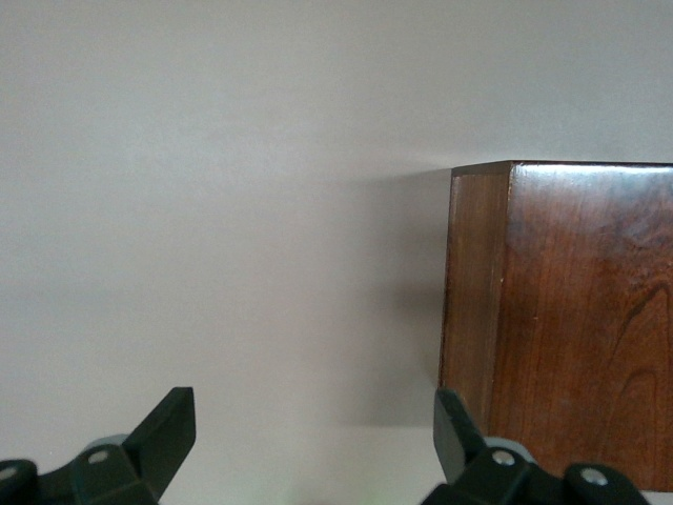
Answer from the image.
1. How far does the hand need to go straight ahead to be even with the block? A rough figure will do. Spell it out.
twenty-four centimetres
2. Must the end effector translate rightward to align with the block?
yes
